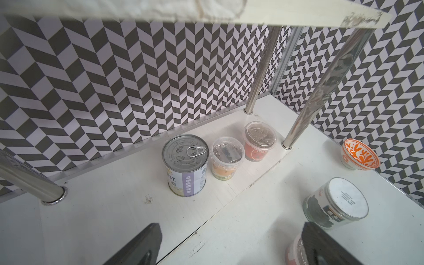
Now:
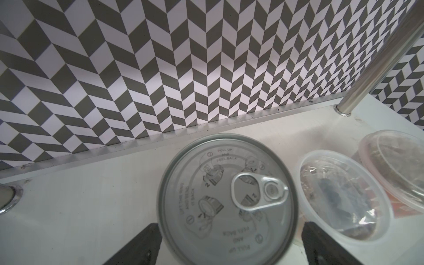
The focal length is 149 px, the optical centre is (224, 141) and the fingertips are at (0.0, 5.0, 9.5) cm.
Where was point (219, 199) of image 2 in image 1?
[183, 155]
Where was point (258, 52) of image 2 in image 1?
[193, 82]
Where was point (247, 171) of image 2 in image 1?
[192, 146]
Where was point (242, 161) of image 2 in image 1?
[189, 143]
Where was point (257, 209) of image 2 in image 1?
[195, 155]
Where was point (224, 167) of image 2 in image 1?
[183, 146]
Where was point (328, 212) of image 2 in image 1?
[224, 158]
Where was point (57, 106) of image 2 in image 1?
[89, 127]
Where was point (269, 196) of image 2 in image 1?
[200, 152]
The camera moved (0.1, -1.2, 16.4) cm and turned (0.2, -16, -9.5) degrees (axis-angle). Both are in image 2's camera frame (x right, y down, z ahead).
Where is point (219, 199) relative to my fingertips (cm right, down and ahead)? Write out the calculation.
In image 1: (183, 155)
Lens distortion: small
Without the rotation = (183, 155) rotated by (-0.2, 16, 9.5) degrees = (224, 152)
Shift in y = 152 - 199 = -47 px
Pixels from centre = 152 - 141 = 11 px
Depth = (focal length × move down - pixels from centre × move ahead) / shift = (149 × (-1.2) - 11 × 16.4) / (-47) = (-178.8 - 180.4) / (-47) = -359.2 / (-47) = 7.6 cm
Right of the camera ≈ -0.3 cm
Down from the camera ≈ 2.8 cm
Offset = (right, down, depth) - fingertips = (-0.3, 2.8, 7.6) - (0.0, 5.0, 9.5) = (-0.3, -2.2, -1.9) cm
Would closing now pinch that exact spot? no
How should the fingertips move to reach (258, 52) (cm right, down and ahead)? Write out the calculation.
In image 1: (193, 82)
Lens distortion: small
Without the rotation = (193, 82) rotated by (-0.2, 16, 9.5) degrees = (245, 82)
Shift in y = 82 - 52 = 30 px
Pixels from centre = 82 - 141 = -59 px
Depth = (focal length × move down - pixels from centre × move ahead) / shift = (149 × (-1.2) - (-59) × 16.4) / 30 = (-178.8 - (-967.6)) / 30 = 788.8 / 30 = 26.3 cm
Right of the camera ≈ 6.0 cm
Down from the camera ≈ -14.8 cm
Offset = (right, down, depth) - fingertips = (6.0, -14.8, 26.3) - (0.0, 5.0, 9.5) = (6.0, -19.8, 16.8) cm
Would closing now pinch that exact spot? no
